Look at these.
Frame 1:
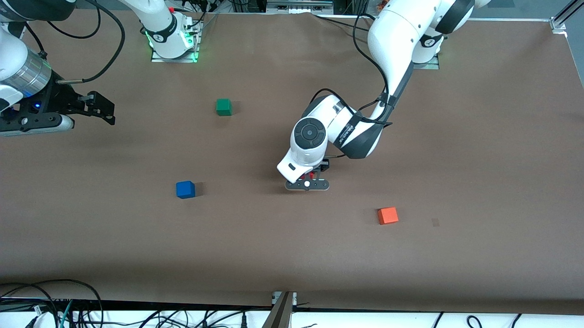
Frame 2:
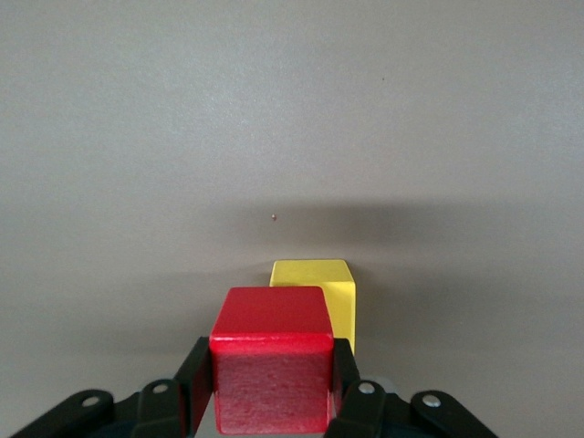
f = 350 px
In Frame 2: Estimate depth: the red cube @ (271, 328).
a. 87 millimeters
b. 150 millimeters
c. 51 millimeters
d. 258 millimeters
b
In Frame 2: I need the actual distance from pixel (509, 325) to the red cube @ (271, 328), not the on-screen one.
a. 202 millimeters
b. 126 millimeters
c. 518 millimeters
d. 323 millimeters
a
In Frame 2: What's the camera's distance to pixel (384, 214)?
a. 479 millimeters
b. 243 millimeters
b
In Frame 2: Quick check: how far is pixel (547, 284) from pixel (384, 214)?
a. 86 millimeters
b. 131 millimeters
b
